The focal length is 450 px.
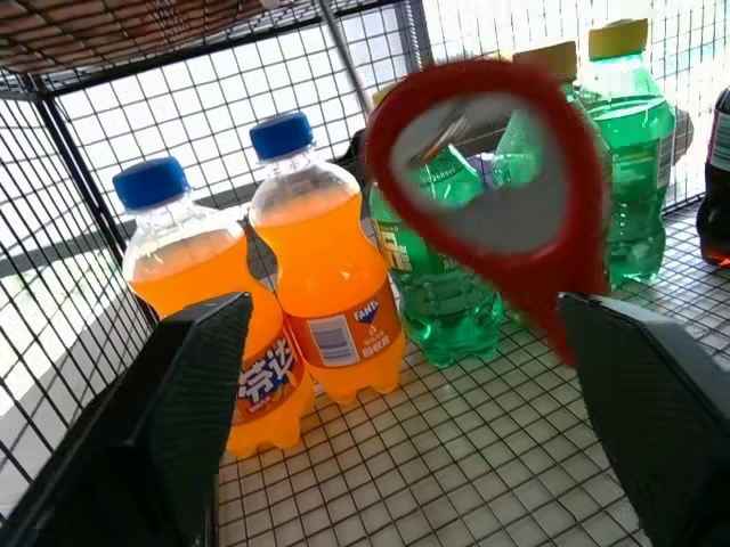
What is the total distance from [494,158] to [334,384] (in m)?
0.155

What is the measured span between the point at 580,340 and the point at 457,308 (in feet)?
0.544

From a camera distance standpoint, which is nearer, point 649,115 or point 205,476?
point 205,476

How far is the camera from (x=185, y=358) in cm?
6.9

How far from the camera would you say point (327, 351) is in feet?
0.790

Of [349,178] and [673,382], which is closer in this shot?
[673,382]

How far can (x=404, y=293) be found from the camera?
0.262 m

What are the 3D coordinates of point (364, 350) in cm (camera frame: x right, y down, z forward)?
(0.0, 4.2, 24.4)

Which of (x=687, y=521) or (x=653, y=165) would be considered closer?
(x=687, y=521)

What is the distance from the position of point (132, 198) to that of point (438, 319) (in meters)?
0.169

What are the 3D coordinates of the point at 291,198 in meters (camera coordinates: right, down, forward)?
(-0.036, -0.036, 0.221)

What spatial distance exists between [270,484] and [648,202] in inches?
10.56

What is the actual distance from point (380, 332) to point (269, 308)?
61 millimetres

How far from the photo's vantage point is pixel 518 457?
0.205 meters

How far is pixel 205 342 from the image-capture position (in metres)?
0.077

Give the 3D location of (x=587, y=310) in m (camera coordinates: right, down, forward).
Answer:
(0.044, 0.008, 0.089)

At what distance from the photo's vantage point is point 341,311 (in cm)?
23.2

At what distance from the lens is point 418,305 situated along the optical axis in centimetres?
26.1

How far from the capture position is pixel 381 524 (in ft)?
0.634

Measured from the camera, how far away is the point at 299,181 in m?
0.223

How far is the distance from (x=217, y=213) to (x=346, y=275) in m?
0.070
